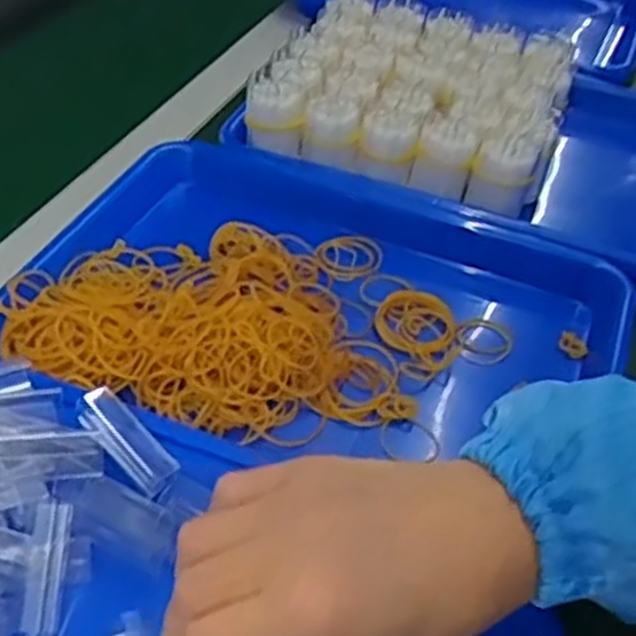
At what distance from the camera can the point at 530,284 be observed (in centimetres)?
55.4

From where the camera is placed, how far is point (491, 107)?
0.610m

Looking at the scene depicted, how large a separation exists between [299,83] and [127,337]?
0.242m

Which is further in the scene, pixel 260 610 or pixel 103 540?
pixel 103 540

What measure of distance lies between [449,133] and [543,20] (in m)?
0.508

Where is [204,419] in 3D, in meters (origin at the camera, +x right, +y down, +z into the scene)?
(-0.058, 0.052, 0.435)

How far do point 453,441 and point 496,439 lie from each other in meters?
0.141

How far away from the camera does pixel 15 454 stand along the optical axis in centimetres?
37.6

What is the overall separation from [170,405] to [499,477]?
191mm

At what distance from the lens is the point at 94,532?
0.373m

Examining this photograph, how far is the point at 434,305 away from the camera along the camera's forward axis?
52.4cm

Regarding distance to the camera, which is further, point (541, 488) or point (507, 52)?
point (507, 52)

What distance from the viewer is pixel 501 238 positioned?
21.87 inches

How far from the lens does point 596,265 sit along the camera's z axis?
538mm

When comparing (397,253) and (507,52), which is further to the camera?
(507,52)

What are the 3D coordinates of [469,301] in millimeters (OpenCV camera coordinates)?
(100, -10, 574)

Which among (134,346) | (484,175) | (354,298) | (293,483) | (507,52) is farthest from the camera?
(507,52)

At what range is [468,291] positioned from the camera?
1.874 ft

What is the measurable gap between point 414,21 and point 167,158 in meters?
0.244

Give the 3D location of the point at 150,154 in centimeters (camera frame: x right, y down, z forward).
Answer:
(-11.4, -11.2, 59.1)

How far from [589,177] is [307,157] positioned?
23.7cm

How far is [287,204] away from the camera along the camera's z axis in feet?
1.902

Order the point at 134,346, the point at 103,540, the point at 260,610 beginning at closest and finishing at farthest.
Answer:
the point at 260,610 → the point at 103,540 → the point at 134,346
